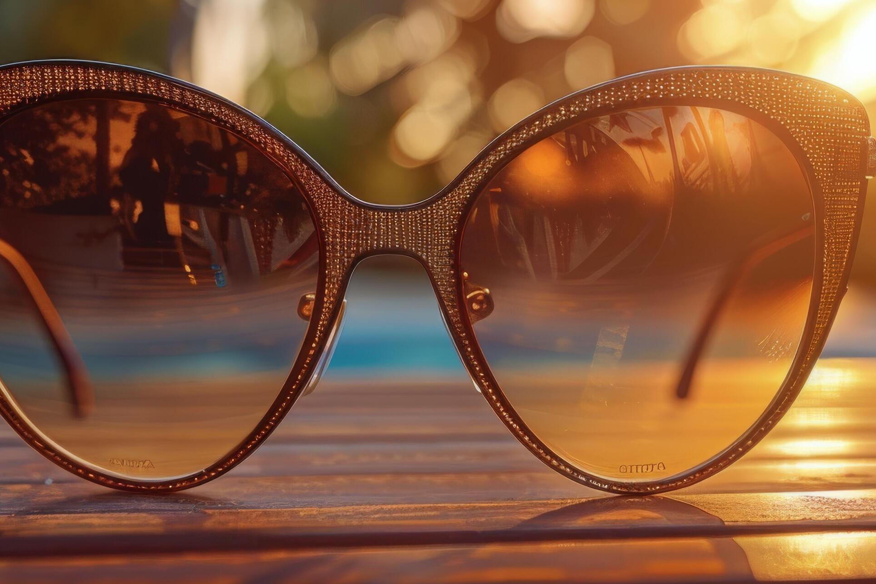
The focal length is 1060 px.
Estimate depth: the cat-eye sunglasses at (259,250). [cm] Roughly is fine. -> Its depth is about 16 cm.
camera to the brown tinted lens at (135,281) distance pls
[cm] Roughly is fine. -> Maybe 17 cm.
